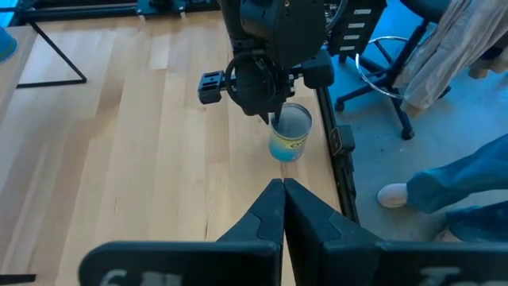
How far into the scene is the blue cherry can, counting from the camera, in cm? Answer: 41.3 centimetres
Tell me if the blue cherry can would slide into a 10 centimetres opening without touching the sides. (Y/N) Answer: Y
